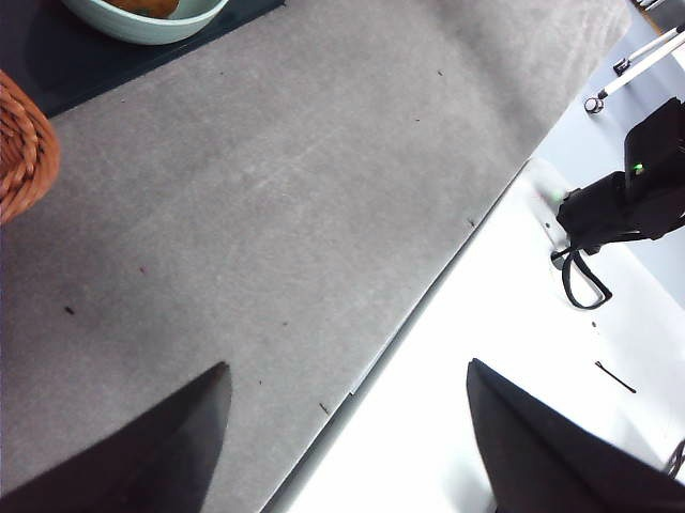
How far away from the viewer does the bowl seen at <140, 21> sit? (Unit: cm)
28.5 cm
I want to know how far the surface at <143, 43> is from the camera. (Unit: cm)
31.0 cm
What distance is the surface at <444, 348> from the camera at? (Unit: cm)
37.7 cm
Does the surface at <545, 168> fall at a range of less than 24 cm from the camera? Answer yes or no.
no
Looking at this photo, would you say the surface at <181, 434> is nearer to the camera than the surface at <569, 279>? Answer yes or no.
yes
depth of the surface at <167, 114>
(Unit: cm)
32.7 cm
How far does the camera sit from the surface at <595, 311>? (Unit: cm)
48.2 cm
What is the true 3D distance from the surface at <545, 168> to the bowl seen at <140, 21>? (Unit: cm)
40.6 cm
